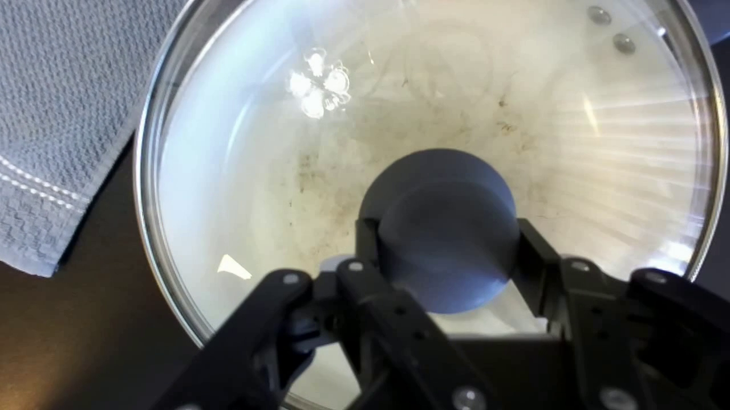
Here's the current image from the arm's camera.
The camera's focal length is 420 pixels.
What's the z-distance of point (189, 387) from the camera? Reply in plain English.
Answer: Depth: 0.080 meters.
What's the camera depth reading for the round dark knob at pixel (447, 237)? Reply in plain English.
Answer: The depth is 0.149 meters.
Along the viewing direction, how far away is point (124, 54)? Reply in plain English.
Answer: Depth: 0.251 meters.
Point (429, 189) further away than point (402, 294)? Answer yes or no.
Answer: yes
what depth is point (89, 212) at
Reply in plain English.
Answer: Close to 0.276 meters.
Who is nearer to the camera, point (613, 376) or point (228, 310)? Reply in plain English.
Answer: Point (613, 376).
